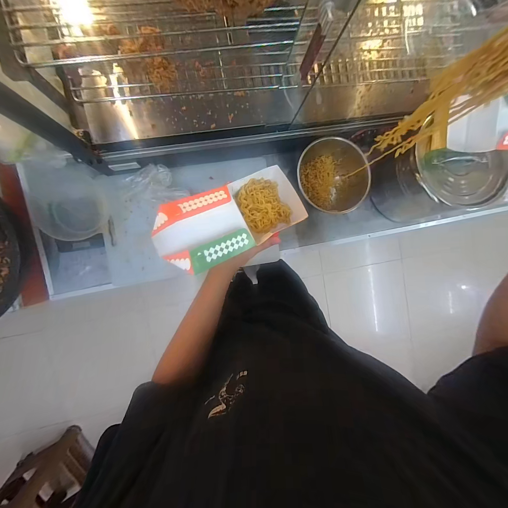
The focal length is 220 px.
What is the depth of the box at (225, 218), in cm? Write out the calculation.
Opposite edges: (156, 250), (290, 183)
Actual size: about 24.3 cm
Size in the image = sqrt((290 - 156)^2 + (250 - 183)^2) = 150 px
Distance = focal length * actual size / size in the image = 220 * 24.3 / 150 = 35.6 cm
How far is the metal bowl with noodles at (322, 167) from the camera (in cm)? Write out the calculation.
Opposite edges: (333, 136), (333, 214)
Actual size: about 20.3 cm
Size in the image = 214 - 136 = 78 px
Distance = focal length * actual size / size in the image = 220 * 20.3 / 78 = 57.3 cm
